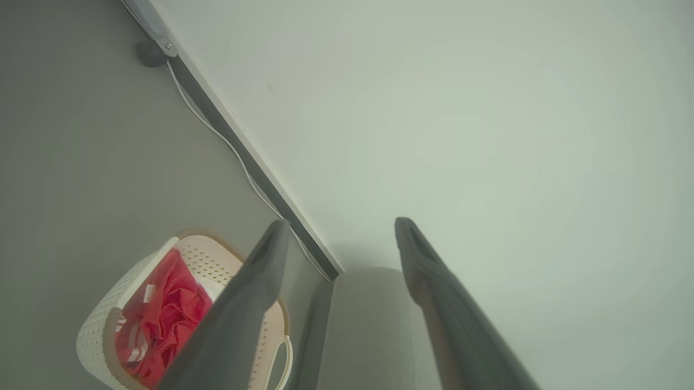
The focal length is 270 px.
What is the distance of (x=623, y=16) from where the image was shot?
1.608 feet

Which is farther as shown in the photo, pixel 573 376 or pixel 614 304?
pixel 573 376

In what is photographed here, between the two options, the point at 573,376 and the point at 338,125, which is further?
the point at 573,376

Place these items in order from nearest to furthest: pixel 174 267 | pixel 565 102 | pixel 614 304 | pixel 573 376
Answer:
1. pixel 174 267
2. pixel 565 102
3. pixel 614 304
4. pixel 573 376

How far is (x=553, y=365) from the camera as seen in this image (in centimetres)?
120.1

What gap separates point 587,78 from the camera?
563 millimetres

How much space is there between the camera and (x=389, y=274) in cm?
79.4

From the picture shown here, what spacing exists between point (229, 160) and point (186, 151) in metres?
0.135

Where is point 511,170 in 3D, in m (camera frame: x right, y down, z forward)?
(0.439, -0.095, 0.707)

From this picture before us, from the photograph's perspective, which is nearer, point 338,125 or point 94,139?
point 94,139

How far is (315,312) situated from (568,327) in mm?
1026

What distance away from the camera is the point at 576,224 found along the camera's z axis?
760mm

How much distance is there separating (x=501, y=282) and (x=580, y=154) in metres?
0.506

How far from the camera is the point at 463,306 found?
0.213 feet

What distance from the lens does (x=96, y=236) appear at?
0.409 m

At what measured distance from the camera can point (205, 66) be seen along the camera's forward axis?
66.0 centimetres

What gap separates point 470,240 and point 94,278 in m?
0.922

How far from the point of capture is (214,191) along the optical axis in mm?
667

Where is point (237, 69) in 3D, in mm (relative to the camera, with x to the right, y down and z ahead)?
(-278, -344, 654)

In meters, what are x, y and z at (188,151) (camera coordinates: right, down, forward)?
(-0.389, -0.132, 0.633)

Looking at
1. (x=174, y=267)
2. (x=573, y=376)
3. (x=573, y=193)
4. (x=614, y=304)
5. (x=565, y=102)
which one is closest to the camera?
(x=174, y=267)

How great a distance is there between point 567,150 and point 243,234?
2.854ft

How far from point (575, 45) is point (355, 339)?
32.37 inches
